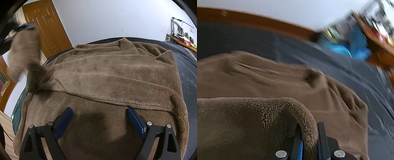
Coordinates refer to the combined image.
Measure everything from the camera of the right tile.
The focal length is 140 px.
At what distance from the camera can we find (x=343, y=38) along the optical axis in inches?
64.29

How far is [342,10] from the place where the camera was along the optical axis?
1.539m

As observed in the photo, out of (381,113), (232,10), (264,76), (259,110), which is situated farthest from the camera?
(232,10)

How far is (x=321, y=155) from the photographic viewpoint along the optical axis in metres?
0.072

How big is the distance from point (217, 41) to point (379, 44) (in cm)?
155.9

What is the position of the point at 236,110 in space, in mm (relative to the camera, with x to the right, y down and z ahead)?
(-57, 28, 125)

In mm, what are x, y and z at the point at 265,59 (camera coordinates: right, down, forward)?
(-71, -48, 324)

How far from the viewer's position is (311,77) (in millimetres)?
369

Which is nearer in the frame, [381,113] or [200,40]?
[200,40]

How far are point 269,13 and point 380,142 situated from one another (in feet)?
5.279

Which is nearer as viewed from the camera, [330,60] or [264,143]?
[264,143]

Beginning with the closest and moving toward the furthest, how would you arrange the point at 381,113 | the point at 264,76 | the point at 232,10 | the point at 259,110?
the point at 259,110
the point at 264,76
the point at 381,113
the point at 232,10

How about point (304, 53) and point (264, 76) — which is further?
point (304, 53)

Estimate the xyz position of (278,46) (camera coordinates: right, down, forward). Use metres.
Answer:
(-0.051, -0.098, 0.413)

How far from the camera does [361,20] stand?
4.848 feet

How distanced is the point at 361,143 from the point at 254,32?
17.34 inches

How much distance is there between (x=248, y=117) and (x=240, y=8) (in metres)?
1.618

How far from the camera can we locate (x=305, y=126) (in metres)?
0.094

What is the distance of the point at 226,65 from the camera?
0.278 metres

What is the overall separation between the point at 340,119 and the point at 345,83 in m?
0.152

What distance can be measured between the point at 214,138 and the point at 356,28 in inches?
69.40

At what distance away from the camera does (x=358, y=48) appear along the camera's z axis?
152.0cm

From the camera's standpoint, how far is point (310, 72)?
372mm
